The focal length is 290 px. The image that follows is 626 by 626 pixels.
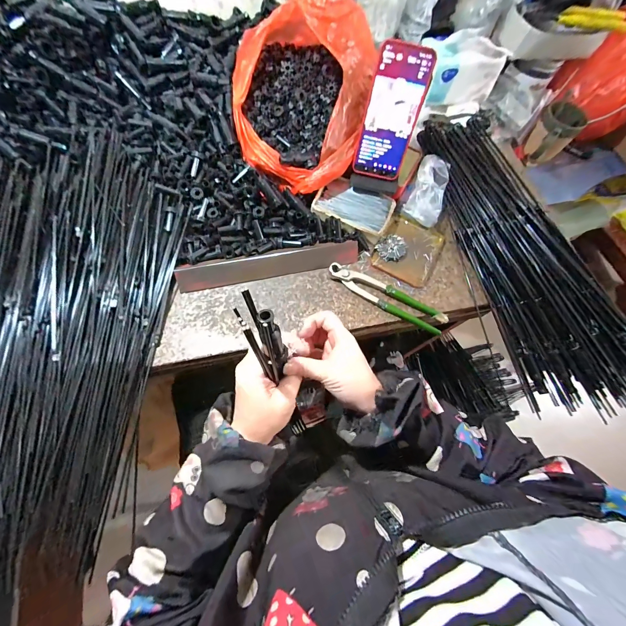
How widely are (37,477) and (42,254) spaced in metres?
0.297

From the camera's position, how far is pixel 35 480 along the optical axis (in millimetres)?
345

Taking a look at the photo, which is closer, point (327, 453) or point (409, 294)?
point (327, 453)

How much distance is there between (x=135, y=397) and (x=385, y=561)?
0.350m

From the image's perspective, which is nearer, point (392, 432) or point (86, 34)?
point (392, 432)

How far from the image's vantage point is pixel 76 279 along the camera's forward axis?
41.2 centimetres

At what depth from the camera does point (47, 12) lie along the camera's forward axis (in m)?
0.482

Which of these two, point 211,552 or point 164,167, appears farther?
point 164,167

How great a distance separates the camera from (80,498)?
1.123 ft

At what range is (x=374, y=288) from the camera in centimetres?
47.0

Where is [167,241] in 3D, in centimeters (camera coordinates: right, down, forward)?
(-22.6, -11.2, 44.9)

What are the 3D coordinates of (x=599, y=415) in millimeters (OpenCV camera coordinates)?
(397, 142, 399)

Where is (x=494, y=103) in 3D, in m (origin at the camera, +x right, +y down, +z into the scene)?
(0.389, -0.449, 0.618)

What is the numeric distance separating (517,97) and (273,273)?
25.00 inches

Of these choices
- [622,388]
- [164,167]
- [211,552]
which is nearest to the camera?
[211,552]

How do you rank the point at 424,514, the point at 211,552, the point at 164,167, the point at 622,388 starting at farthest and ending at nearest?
the point at 164,167, the point at 622,388, the point at 211,552, the point at 424,514

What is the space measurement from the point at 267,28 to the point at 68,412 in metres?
0.612

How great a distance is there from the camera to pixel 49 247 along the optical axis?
16.49 inches

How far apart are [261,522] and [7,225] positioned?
0.548 meters

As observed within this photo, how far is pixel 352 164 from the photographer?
47.8 centimetres

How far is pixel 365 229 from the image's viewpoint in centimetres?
48.3

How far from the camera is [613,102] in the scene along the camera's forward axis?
621 millimetres

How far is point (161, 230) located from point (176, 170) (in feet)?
0.328
